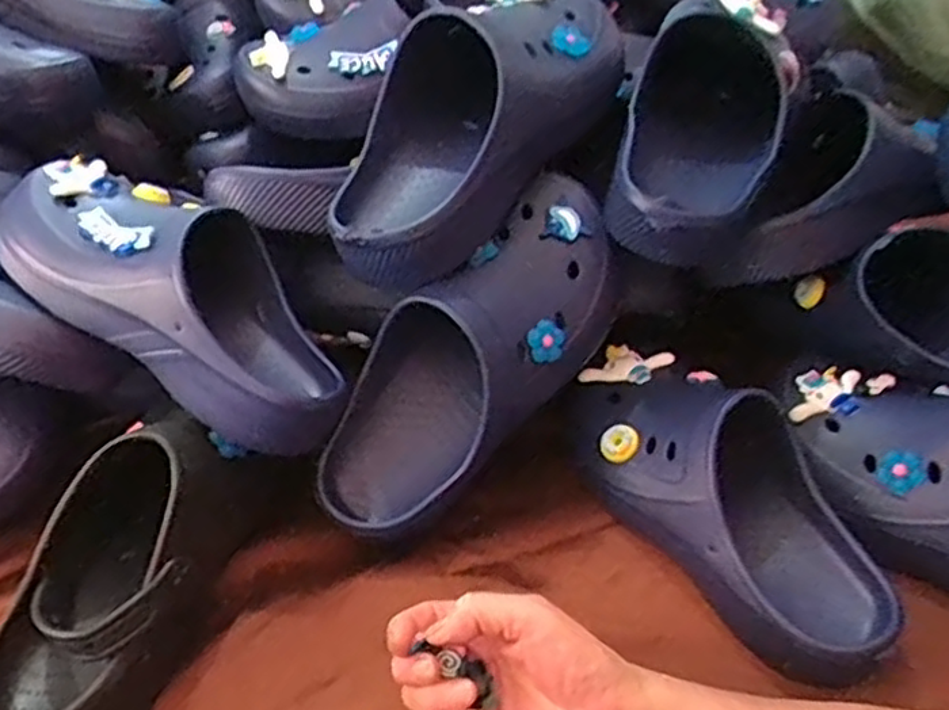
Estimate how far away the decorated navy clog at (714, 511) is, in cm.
50.3
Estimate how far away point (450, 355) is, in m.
0.473
